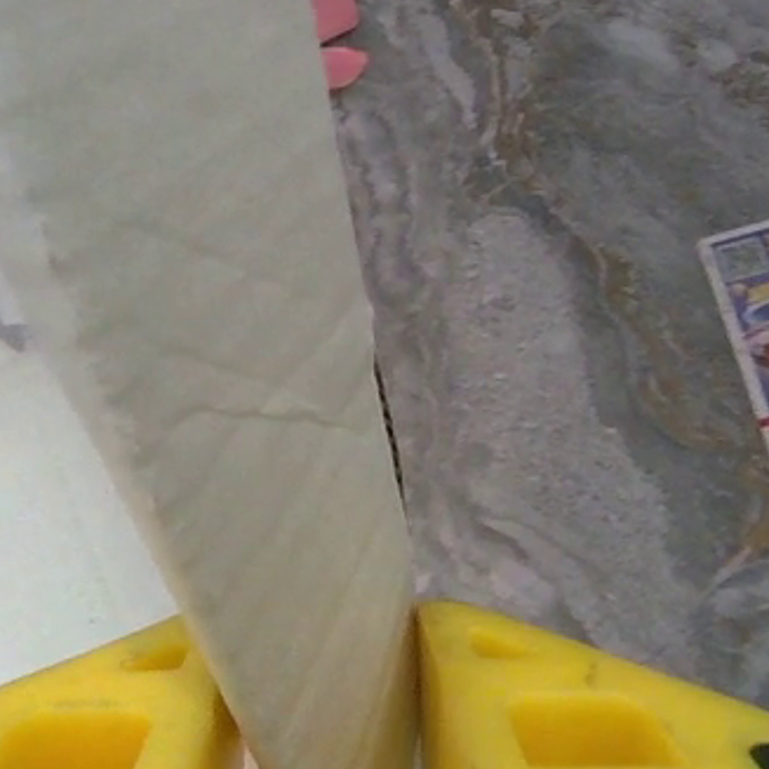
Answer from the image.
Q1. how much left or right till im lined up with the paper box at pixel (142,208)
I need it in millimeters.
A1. left by 11

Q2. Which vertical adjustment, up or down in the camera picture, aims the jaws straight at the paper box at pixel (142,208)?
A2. up

